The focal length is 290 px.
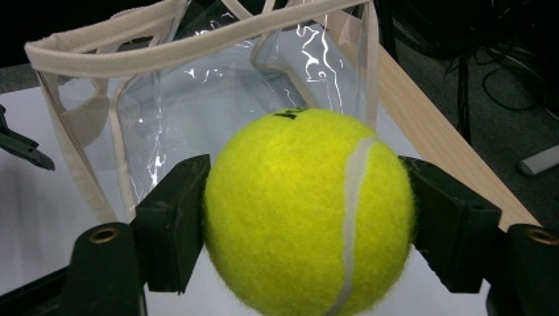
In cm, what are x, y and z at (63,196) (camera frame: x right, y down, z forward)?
(-22.6, 4.1, 30.0)

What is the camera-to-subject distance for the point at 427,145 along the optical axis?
0.398m

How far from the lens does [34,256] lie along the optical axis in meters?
0.270

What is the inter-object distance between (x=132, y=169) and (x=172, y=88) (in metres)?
0.124

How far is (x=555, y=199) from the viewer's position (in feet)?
3.574

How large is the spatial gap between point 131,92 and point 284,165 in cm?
34.0

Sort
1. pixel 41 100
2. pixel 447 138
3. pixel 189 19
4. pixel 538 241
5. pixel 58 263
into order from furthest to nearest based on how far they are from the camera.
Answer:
1. pixel 447 138
2. pixel 41 100
3. pixel 189 19
4. pixel 58 263
5. pixel 538 241

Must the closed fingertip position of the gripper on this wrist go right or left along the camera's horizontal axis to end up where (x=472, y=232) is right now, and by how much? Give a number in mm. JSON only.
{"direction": "right", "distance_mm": 36}

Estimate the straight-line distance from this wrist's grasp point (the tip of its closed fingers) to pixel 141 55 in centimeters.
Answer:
8.7

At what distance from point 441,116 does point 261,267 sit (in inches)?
17.58

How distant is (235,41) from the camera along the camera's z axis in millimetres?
152

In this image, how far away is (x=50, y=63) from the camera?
12.0 centimetres

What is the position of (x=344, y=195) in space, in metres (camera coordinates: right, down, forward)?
(0.015, 0.009, 0.067)

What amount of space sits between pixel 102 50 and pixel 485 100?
1587 millimetres

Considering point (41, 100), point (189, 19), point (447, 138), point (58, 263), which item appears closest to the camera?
point (58, 263)

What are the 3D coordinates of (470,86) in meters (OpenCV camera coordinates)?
(0.915, -0.346, 1.355)

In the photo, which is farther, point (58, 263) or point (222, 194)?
point (58, 263)

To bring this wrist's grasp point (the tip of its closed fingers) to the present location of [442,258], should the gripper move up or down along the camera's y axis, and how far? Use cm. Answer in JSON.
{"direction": "down", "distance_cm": 1.8}

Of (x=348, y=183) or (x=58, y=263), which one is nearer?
(x=348, y=183)

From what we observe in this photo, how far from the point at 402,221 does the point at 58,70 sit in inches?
5.76

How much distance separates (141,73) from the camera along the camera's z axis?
0.409 feet

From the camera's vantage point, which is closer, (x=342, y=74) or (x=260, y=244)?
(x=260, y=244)

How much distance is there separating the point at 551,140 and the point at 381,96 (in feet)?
4.234

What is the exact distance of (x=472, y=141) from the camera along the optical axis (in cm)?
119.6

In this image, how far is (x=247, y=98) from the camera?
38.8cm

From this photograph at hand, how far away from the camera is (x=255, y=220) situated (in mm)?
68

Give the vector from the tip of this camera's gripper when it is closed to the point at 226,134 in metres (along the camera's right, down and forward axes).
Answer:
(-0.074, -0.038, 0.243)
